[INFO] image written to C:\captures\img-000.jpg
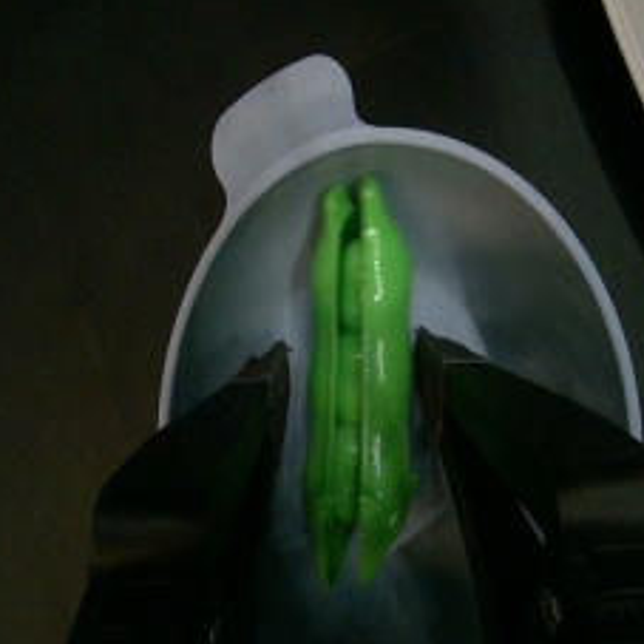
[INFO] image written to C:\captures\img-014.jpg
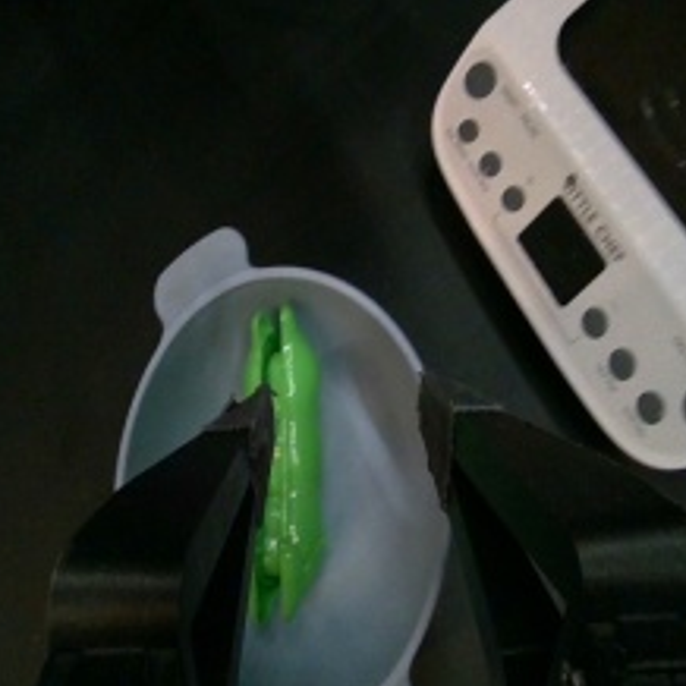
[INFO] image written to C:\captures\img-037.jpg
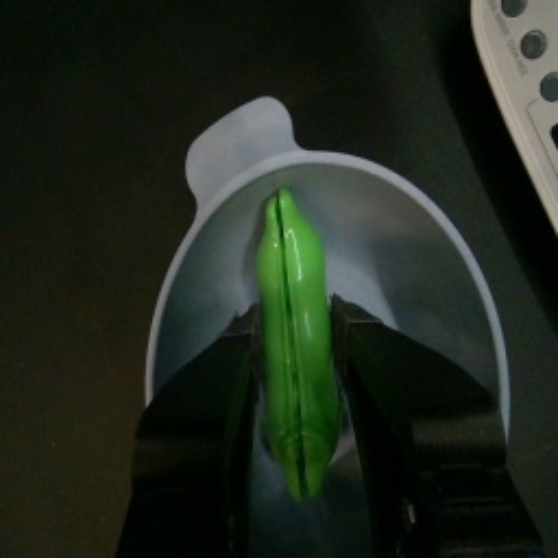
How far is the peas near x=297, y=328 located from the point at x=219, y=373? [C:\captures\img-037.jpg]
41 millimetres.
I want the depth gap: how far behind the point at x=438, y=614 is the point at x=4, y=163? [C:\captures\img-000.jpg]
34 millimetres.
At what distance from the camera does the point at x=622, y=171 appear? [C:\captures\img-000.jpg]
146 millimetres.
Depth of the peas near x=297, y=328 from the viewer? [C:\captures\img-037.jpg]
124 millimetres.
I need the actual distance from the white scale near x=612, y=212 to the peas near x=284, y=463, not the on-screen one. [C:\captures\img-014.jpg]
143 millimetres.
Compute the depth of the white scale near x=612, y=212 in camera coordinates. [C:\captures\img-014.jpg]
189 millimetres.
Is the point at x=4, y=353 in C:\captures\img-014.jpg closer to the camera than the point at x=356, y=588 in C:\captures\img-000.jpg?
No.
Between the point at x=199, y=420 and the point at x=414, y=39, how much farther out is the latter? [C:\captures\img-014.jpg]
46 millimetres.
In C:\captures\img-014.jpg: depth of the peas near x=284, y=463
187 millimetres.
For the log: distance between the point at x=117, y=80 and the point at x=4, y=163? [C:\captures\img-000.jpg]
53 millimetres.
